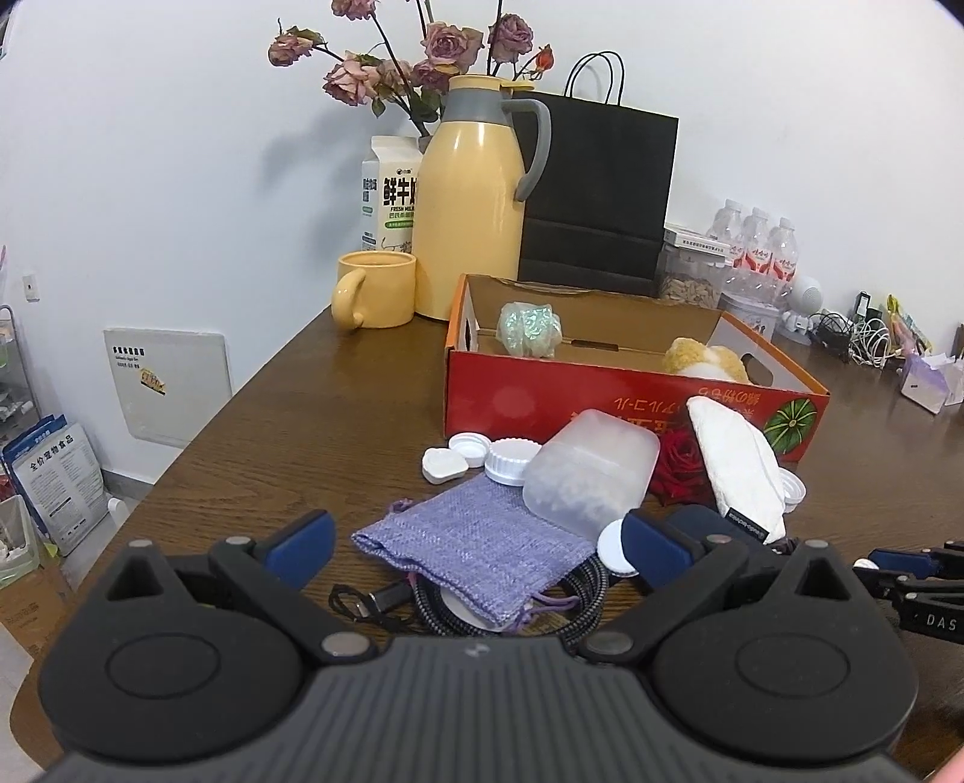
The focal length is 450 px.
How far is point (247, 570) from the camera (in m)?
0.08
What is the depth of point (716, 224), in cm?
69.5
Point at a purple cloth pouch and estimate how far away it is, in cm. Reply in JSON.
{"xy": [476, 549], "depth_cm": 19.7}
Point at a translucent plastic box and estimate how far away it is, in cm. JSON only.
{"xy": [591, 470], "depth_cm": 23.6}
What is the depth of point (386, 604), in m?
0.19
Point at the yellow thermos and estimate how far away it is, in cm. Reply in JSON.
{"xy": [470, 205], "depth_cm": 48.7}
